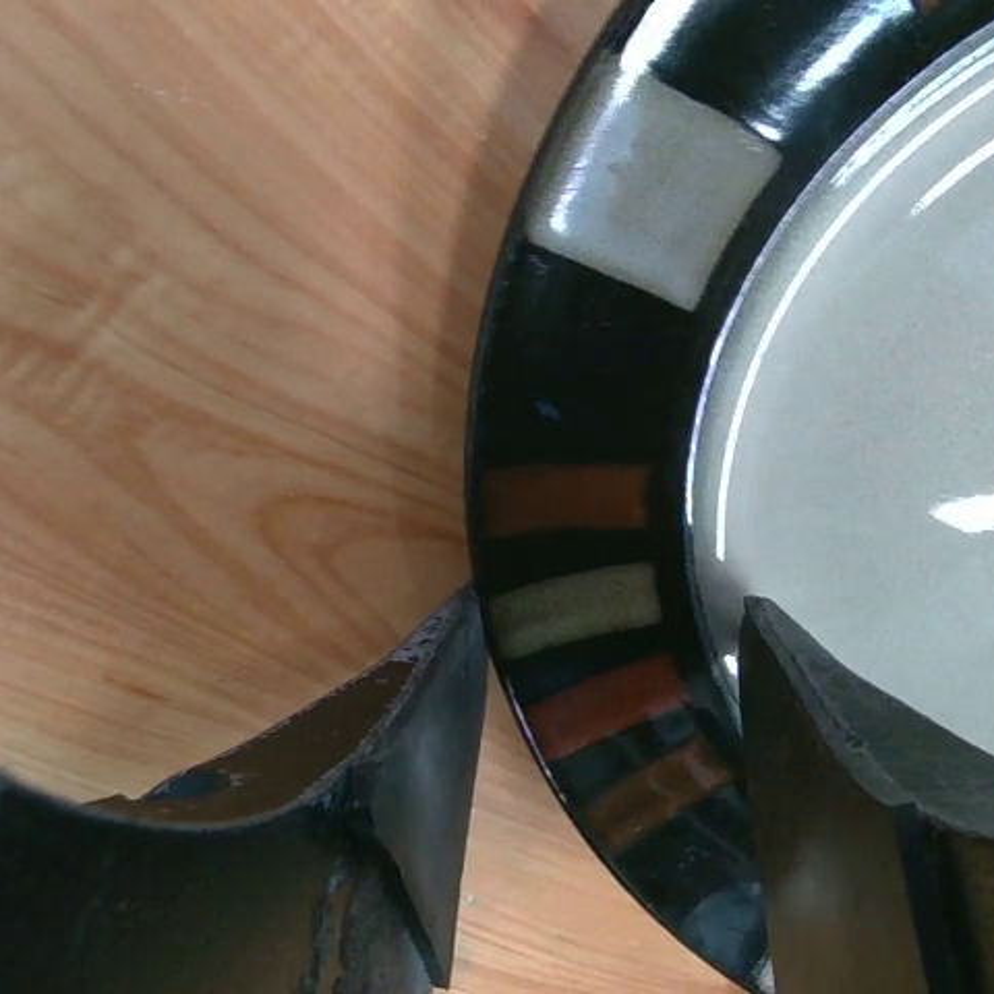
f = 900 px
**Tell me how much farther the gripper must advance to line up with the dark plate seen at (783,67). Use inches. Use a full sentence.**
The dark plate lies ahead of the gripper tips, along the gripper axis, by 1.8 inches.

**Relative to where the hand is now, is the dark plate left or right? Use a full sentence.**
In this image, the dark plate sits on the gripper's right.

